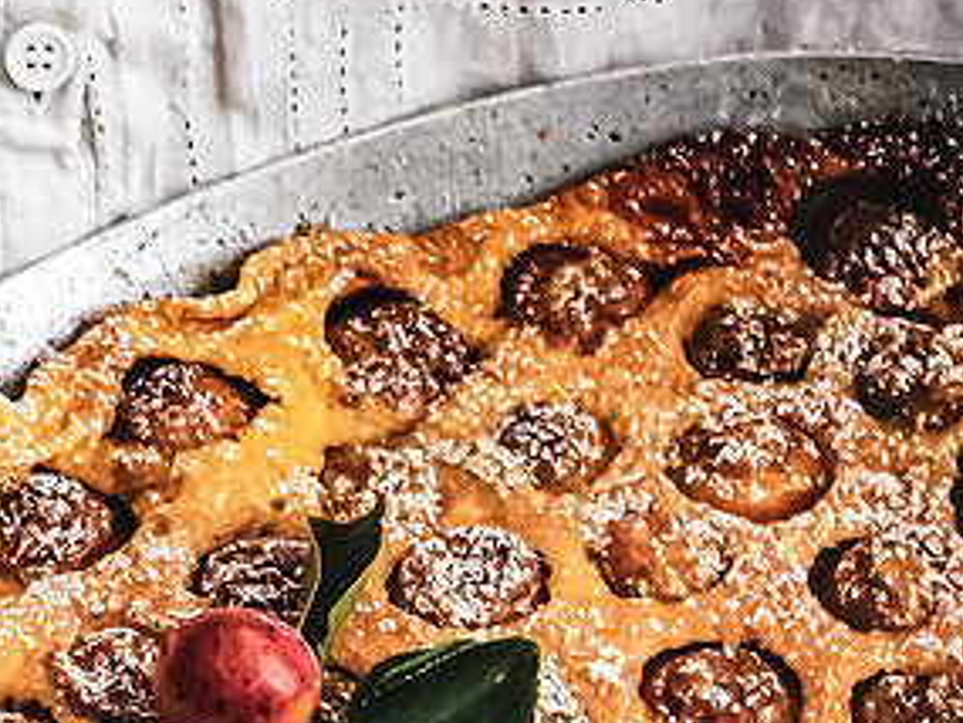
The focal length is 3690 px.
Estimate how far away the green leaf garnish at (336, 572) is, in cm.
84.6
